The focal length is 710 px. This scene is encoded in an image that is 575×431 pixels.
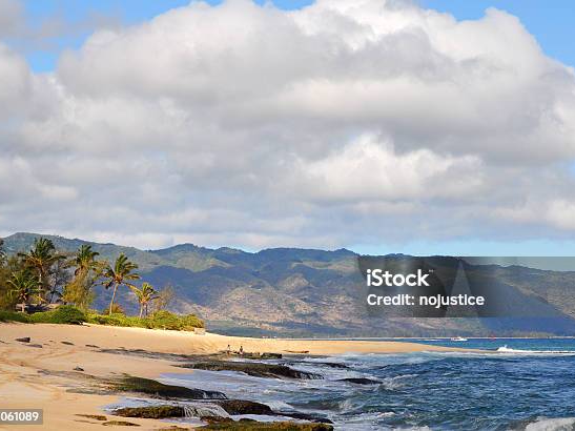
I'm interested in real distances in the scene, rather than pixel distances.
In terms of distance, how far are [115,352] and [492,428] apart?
104ft

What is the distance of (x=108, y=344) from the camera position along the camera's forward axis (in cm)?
6079

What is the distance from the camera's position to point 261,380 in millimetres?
47400

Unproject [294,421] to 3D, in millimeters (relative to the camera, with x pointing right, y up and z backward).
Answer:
(277, -7702, -26655)

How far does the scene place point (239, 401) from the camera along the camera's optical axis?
94.5ft

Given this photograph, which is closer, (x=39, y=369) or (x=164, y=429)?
(x=164, y=429)

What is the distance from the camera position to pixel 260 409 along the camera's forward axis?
28.6 metres

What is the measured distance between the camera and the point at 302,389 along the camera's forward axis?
42.8m

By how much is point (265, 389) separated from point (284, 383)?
5.86 metres

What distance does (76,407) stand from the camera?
21.8 m

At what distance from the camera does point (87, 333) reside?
6718 cm

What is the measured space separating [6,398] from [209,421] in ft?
20.7

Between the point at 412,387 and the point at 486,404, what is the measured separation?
9974mm

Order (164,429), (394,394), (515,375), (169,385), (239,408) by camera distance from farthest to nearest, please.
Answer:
(515,375) > (394,394) > (169,385) > (239,408) > (164,429)

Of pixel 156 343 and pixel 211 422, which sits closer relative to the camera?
pixel 211 422

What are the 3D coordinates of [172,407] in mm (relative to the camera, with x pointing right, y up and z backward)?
(-3826, -6410, -23816)

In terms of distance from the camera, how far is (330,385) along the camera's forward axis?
4725 cm

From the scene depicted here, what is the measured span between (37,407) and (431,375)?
4596cm

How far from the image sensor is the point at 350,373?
200 feet

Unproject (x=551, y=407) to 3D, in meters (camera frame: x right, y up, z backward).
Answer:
(14.79, -10.75, -39.69)

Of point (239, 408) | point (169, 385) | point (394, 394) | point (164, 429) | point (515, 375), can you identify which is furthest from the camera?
point (515, 375)

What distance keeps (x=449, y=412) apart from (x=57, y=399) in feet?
67.1

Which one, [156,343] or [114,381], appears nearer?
[114,381]
